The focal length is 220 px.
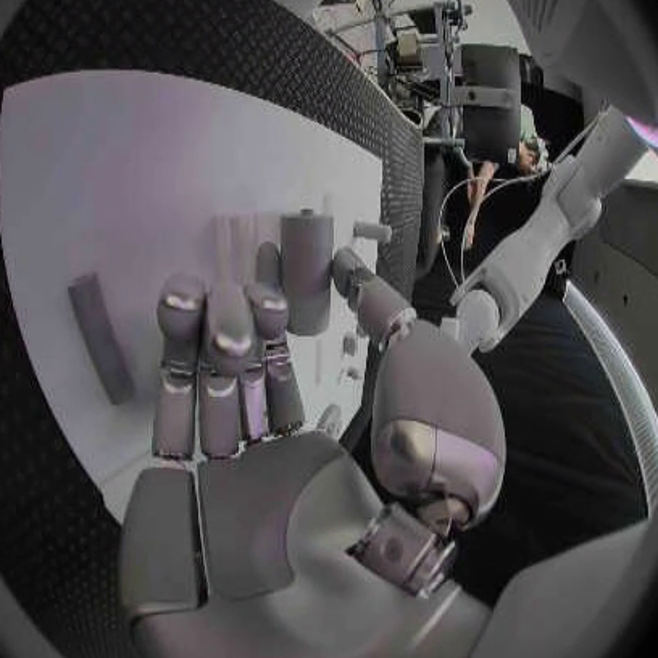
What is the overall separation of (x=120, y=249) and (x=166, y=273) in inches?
1.10

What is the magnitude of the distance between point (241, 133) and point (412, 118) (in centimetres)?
51.1

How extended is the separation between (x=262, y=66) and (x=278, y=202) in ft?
0.277

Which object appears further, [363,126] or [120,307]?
[363,126]

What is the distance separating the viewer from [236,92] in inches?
3.68

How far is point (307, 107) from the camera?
0.146 meters

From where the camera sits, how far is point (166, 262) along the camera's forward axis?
9.1 centimetres

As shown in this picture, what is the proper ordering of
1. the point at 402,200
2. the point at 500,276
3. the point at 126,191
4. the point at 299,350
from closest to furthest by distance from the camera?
the point at 126,191 → the point at 299,350 → the point at 500,276 → the point at 402,200

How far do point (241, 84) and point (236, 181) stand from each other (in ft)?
0.180

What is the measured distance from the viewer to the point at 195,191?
0.308 feet

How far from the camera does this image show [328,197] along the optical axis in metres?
0.194

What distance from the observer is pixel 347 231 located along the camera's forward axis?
237 millimetres

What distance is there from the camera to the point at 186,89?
0.069 m

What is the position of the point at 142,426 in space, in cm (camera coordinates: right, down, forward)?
(-10.9, 5.0, 9.5)

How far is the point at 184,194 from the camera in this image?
3.51 inches

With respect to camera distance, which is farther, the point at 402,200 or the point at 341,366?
the point at 402,200

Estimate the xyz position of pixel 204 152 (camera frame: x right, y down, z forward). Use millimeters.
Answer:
(-69, -79, 91)

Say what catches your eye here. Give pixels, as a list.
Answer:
- grey bar (99, 337)
- upright grey cylinder (307, 266)
